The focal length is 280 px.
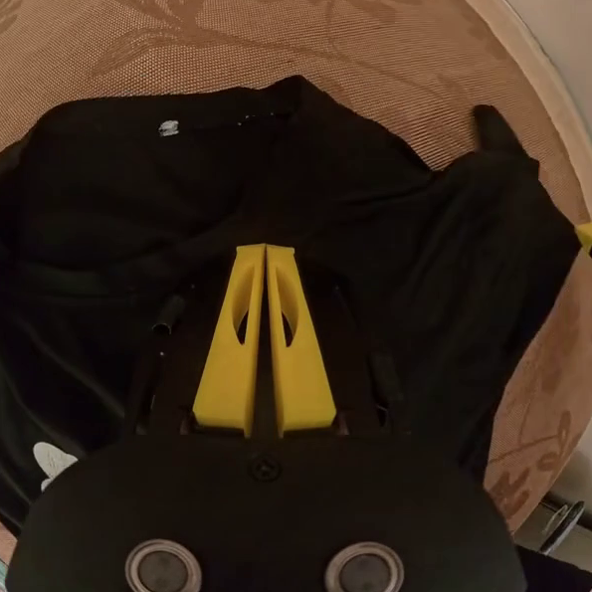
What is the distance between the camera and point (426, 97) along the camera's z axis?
0.666 feet

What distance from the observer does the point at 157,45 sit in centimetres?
14.3

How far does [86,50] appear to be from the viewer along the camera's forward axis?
4.96 inches

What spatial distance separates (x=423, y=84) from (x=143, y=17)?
0.267 metres

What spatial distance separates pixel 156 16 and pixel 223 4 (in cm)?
6.1

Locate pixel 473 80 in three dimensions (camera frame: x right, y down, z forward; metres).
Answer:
(0.211, -0.232, 0.219)

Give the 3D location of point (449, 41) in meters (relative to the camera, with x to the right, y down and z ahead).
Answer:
(0.192, -0.286, 0.210)

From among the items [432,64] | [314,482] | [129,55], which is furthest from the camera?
[432,64]

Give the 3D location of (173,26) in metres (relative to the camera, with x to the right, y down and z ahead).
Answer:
(-0.098, -0.217, 0.143)

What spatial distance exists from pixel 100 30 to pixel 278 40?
15.9 cm

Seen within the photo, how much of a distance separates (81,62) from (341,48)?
8.93 inches

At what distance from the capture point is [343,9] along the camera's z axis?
0.583ft

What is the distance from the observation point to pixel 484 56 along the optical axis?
224 mm

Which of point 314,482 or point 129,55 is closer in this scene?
point 314,482

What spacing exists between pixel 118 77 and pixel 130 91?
0.065 ft

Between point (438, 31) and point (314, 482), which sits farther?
point (438, 31)

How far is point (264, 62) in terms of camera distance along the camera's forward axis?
0.545 ft

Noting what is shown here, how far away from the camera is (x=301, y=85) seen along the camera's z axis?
6.45 inches

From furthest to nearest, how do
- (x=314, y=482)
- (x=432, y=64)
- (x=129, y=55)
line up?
1. (x=432, y=64)
2. (x=129, y=55)
3. (x=314, y=482)

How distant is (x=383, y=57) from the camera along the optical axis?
0.626 feet

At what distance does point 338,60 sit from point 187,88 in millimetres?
131

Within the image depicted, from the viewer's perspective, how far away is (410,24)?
197mm
